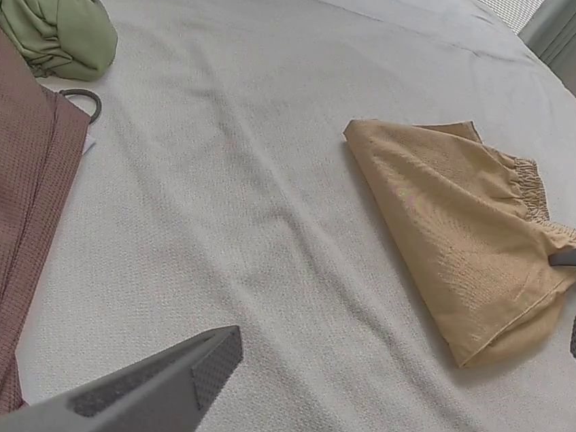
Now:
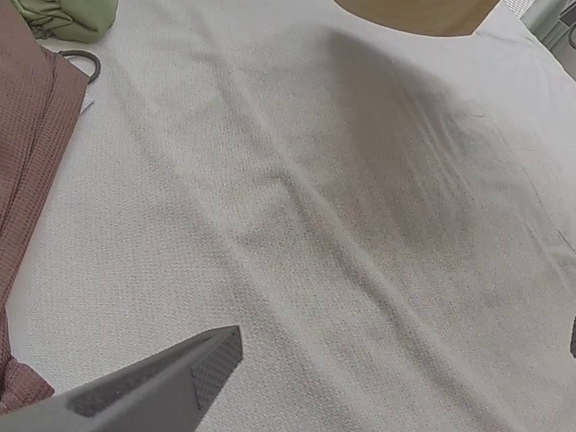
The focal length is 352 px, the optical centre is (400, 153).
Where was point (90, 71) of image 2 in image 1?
[91, 111]
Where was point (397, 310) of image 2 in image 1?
[402, 345]
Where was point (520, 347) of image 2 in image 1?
[526, 375]
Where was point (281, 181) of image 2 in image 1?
[283, 218]
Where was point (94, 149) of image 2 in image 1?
[97, 191]
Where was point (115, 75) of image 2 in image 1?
[117, 114]
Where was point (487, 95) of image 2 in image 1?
[488, 118]
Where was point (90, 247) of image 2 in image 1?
[96, 291]
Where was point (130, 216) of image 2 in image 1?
[135, 259]
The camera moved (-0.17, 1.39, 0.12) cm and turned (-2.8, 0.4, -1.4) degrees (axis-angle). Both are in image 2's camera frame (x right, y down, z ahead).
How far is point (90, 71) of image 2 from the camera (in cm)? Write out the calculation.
In image 1: (91, 111)
Lens distortion: too large to triangulate
Depth ~ 21.7 cm
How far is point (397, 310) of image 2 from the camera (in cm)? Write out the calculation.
In image 1: (402, 345)
Lens distortion: too large to triangulate
Depth ~ 24.4 cm
